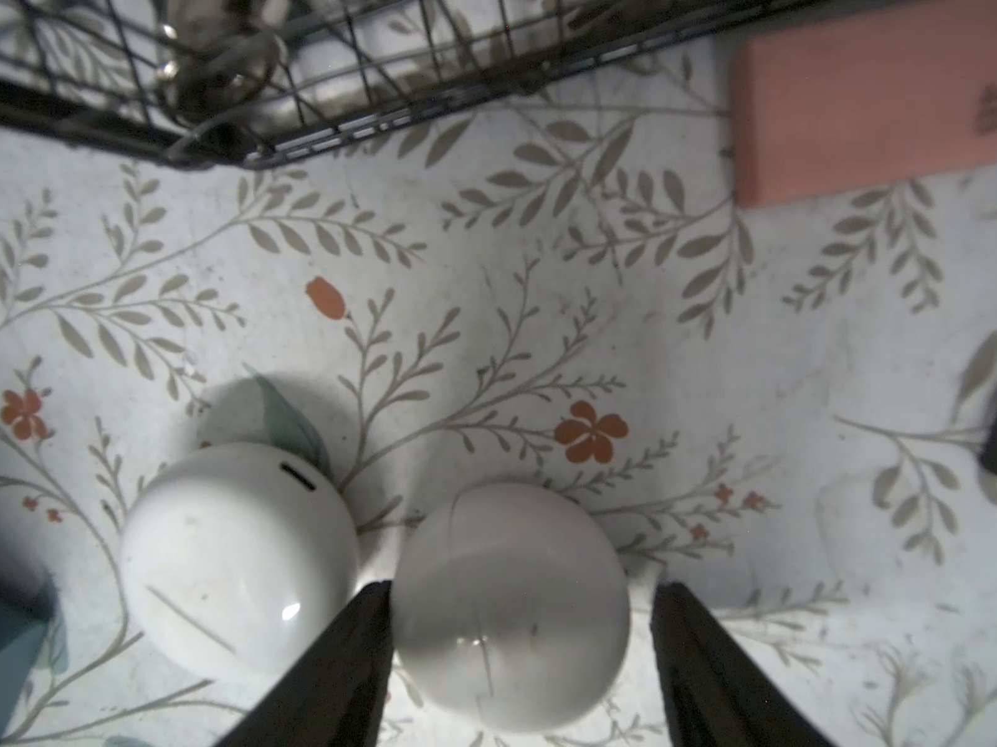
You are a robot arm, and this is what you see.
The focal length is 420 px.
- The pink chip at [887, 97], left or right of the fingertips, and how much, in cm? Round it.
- right: 6 cm
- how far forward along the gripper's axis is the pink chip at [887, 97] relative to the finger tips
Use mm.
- 16 mm
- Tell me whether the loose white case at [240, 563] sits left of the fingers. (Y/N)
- Y
